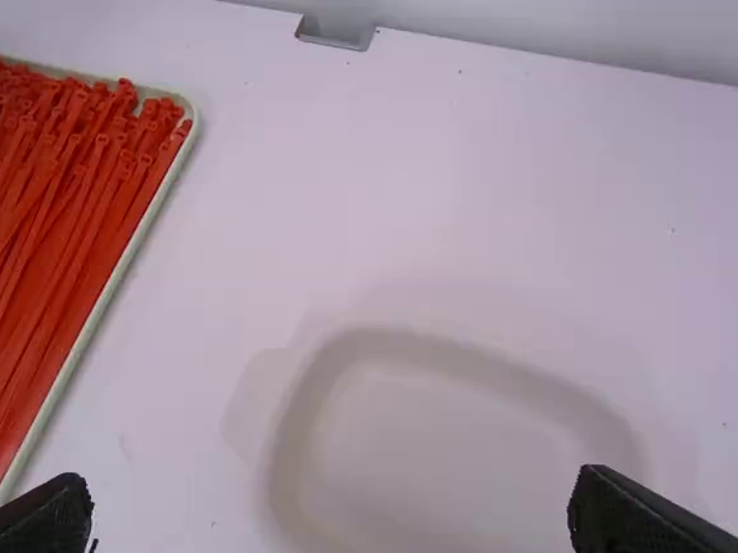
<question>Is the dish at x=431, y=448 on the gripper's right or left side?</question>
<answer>To grasp the dish at x=431, y=448, the jaws have to slide right.</answer>
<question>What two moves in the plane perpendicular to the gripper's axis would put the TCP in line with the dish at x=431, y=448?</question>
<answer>To line the gripper up with the dish at x=431, y=448 in its own frame, it should move 6 centimeters to the right and 12 centimeters down.</answer>
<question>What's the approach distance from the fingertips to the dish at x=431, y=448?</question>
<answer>Along the tool axis, the dish at x=431, y=448 sits beyond the tool tip by 16 centimeters.</answer>
